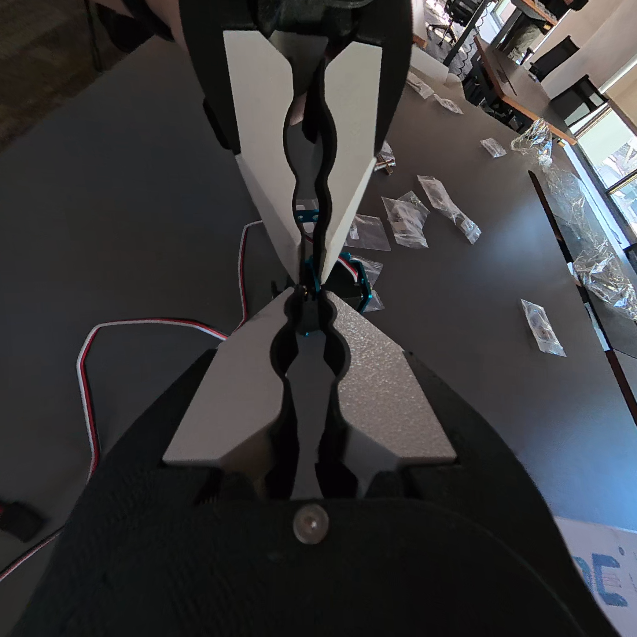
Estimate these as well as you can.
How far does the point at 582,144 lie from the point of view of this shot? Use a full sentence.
The point at 582,144 appears at a camera distance of 3.95 m.
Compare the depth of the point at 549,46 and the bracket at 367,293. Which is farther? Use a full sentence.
Depth comparison of the point at 549,46 and the bracket at 367,293: the farther is the point at 549,46.
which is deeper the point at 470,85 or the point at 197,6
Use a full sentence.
Out of the point at 470,85 and the point at 197,6, the one further from the camera is the point at 470,85.
